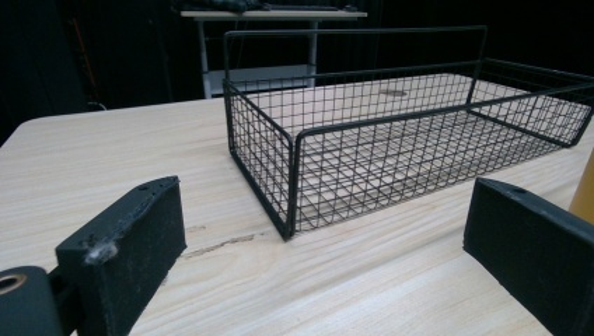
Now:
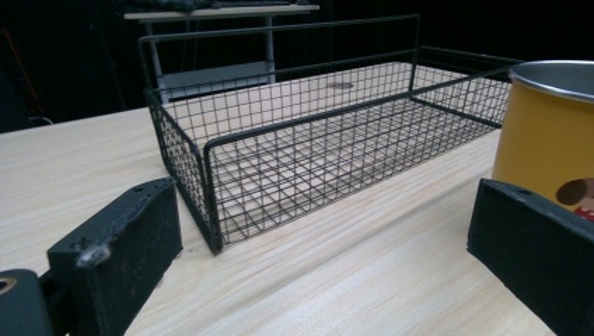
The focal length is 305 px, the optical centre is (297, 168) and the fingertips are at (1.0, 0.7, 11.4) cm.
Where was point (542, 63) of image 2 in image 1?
out of view
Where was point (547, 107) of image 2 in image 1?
out of view
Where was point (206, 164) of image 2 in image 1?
[296, 152]
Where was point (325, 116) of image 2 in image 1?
[391, 120]
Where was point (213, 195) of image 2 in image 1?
[296, 182]
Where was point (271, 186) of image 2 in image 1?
[335, 183]
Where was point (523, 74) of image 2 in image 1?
out of view
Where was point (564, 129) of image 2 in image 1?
out of view
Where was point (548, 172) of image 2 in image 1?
out of view
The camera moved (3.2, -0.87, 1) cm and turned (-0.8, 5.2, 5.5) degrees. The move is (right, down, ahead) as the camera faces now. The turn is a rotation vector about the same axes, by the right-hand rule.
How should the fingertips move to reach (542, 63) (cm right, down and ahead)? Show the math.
In image 1: out of view, so can't triangulate
Depth by eye ≈ 17.4 cm
Right of the camera ≈ 14.2 cm
Down from the camera ≈ -6.0 cm
Offset = (right, down, depth) - fingertips = (14.2, -6.0, 17.4) - (1.0, 0.7, 11.4) = (13.2, -6.7, 6.0) cm
Between the fingers? no
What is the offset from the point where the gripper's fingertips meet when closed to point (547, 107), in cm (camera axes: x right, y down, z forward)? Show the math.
In image 1: out of view, so can't triangulate
Depth by eye ≈ 13.2 cm
Right of the camera = (x - centre x) × depth / focal length = (547 - 297) × 13.2 / 305 = 10.8 cm
Down from the camera = (y - centre y) × depth / focal length = (107 - 168) × 13.2 / 305 = -2.6 cm
Offset = (right, down, depth) - fingertips = (10.8, -2.6, 13.2) - (1.0, 0.7, 11.4) = (9.8, -3.3, 1.8) cm
Between the fingers? no
